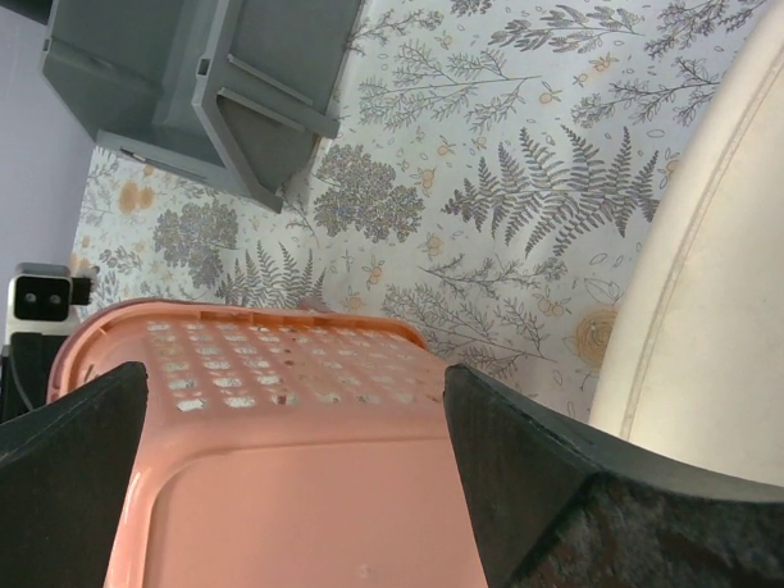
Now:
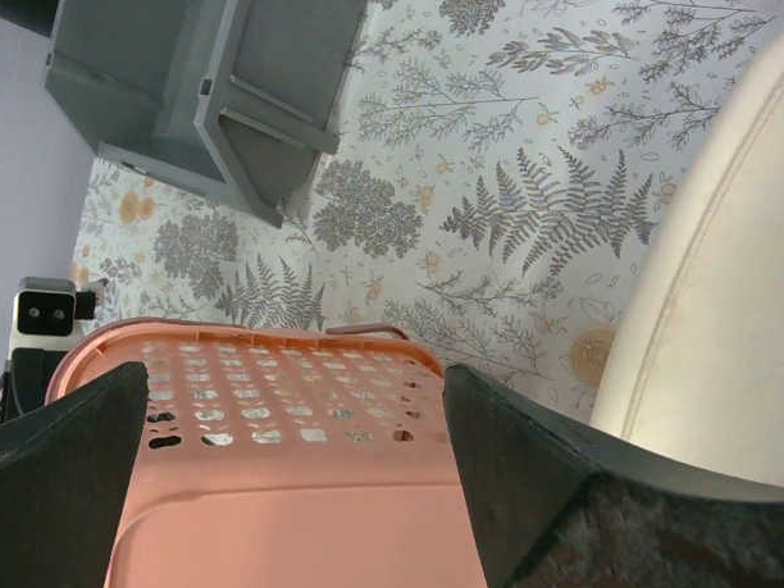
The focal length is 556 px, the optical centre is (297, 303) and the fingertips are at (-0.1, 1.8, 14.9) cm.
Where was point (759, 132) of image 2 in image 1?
[758, 107]
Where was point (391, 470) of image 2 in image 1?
[399, 426]
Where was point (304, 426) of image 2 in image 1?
[316, 390]
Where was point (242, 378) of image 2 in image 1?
[249, 351]
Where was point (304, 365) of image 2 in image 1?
[304, 341]
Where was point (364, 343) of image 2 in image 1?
[357, 322]
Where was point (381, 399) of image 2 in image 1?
[381, 368]
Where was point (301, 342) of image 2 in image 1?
[298, 321]
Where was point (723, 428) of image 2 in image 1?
[721, 412]
